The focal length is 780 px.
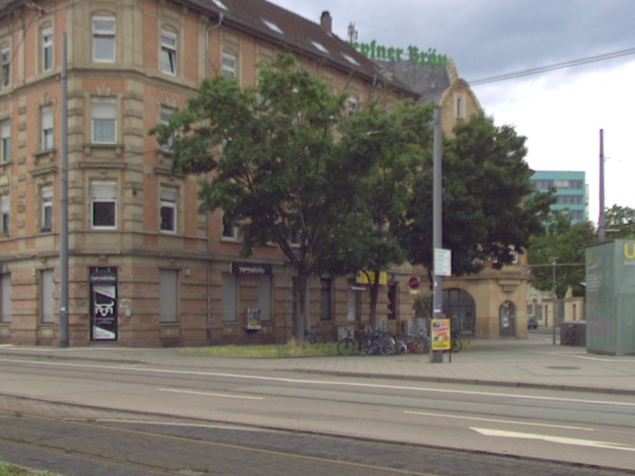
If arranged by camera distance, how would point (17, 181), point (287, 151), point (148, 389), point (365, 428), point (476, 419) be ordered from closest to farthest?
point (365, 428) → point (476, 419) → point (148, 389) → point (287, 151) → point (17, 181)

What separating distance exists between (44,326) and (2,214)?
251 inches

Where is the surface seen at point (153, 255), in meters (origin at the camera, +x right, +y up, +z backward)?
(-7.18, -0.76, -34.01)

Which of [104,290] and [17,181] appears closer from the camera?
[104,290]

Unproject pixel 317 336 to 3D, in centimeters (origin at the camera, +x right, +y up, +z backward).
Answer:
(-2, -464, -3762)

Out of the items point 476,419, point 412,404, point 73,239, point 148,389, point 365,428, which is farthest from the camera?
point 73,239

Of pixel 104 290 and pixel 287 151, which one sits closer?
pixel 287 151

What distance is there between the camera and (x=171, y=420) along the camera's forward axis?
433 inches

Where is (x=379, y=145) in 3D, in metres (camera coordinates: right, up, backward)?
(2.11, 3.08, -27.68)

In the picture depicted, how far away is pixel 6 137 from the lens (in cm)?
3738

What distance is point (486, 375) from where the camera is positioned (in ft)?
64.9

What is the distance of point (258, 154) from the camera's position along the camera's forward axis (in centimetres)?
2645

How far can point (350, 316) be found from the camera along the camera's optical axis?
46.1 metres

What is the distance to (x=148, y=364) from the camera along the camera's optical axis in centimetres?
2557

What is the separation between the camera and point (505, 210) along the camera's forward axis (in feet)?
126

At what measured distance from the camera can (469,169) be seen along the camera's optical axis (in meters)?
38.5

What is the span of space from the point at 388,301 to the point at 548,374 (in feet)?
100

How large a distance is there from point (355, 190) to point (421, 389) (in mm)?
12586

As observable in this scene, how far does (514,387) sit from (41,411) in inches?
408

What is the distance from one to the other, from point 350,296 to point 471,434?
120ft

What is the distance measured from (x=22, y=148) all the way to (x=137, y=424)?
1112 inches

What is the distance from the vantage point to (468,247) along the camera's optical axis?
38.5 metres

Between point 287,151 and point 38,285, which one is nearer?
point 287,151
